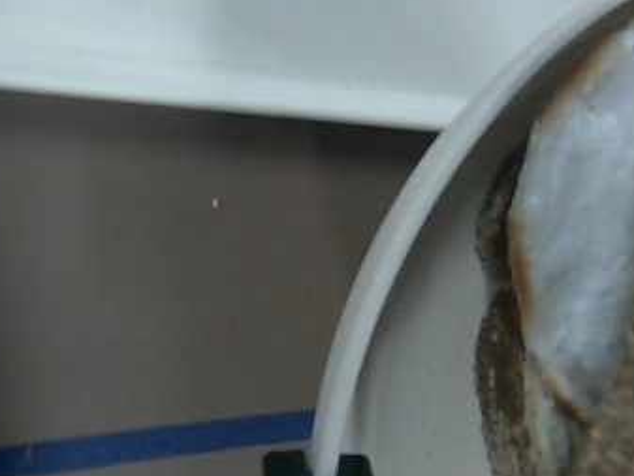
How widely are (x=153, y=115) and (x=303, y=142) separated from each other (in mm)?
46

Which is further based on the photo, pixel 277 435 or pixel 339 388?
pixel 277 435

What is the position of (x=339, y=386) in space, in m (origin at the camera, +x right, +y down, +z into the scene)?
(0.004, 0.029, 0.175)

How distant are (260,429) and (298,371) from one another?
0.85 inches

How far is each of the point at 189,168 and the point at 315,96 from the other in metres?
0.043

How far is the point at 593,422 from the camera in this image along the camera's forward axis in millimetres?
192

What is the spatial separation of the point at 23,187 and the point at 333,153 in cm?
9.2

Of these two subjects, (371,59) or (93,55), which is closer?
(93,55)

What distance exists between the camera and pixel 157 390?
261 mm

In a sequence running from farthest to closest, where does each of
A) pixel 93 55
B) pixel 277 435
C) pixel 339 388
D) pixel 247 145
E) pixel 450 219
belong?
pixel 277 435 > pixel 247 145 > pixel 93 55 > pixel 450 219 > pixel 339 388

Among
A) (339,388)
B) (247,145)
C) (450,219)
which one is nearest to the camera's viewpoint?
(339,388)

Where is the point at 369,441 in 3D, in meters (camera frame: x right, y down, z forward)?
(0.012, 0.047, 0.205)

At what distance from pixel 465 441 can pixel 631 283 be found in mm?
55

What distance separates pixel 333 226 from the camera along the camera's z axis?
27.1 centimetres

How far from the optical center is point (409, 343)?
0.682 ft

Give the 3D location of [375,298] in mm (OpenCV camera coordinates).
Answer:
(12, 12, 179)

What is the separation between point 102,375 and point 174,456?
0.035m

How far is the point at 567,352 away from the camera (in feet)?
0.633

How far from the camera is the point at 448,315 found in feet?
0.695

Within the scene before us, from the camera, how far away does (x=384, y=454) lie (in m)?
0.208

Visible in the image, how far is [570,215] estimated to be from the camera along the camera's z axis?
0.191 meters

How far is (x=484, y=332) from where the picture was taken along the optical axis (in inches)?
8.45

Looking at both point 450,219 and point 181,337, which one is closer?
point 450,219
